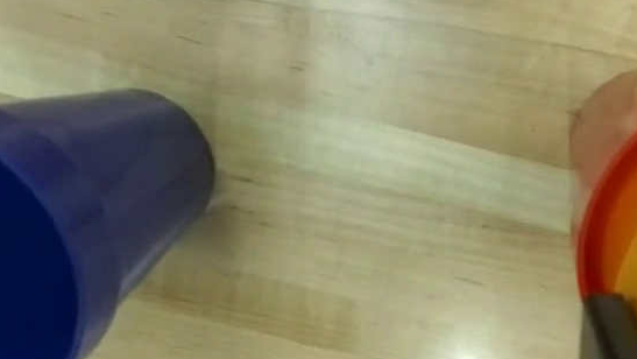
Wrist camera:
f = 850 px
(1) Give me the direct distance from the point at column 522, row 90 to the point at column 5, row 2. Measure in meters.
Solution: 0.210 m
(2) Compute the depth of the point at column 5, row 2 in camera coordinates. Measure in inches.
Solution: 15.0 in
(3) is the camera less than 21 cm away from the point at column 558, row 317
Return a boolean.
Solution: false
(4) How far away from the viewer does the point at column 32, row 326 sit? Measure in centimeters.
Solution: 29.4 cm
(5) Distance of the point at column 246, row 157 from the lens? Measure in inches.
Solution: 14.8 in
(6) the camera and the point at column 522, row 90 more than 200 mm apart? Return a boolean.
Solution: true
